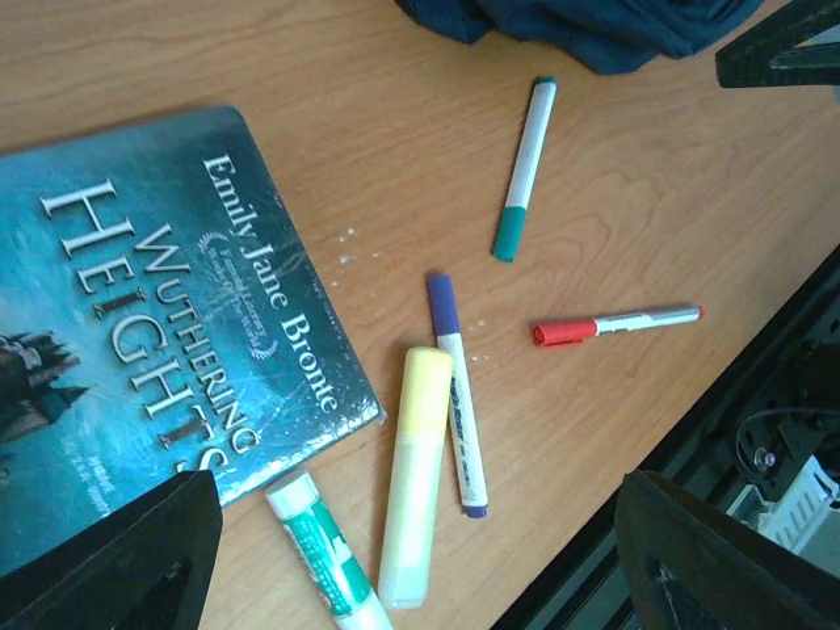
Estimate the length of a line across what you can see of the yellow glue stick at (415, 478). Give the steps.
Real span ≈ 2.3 cm
Edges: (391, 475), (439, 481)
Span in the image = sqrt((439 - 391)^2 + (481 - 475)^2) = 48 px
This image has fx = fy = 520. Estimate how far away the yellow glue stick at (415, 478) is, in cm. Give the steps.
Distance = focal length * real span / span in the image = 520 * 2.3 / 48 = 24.9 cm
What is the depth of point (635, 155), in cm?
35.0
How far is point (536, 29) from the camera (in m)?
0.288
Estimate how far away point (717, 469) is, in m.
0.346
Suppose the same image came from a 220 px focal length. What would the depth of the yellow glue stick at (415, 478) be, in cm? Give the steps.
Distance = focal length * real span / span in the image = 220 * 2.3 / 48 = 10.5 cm
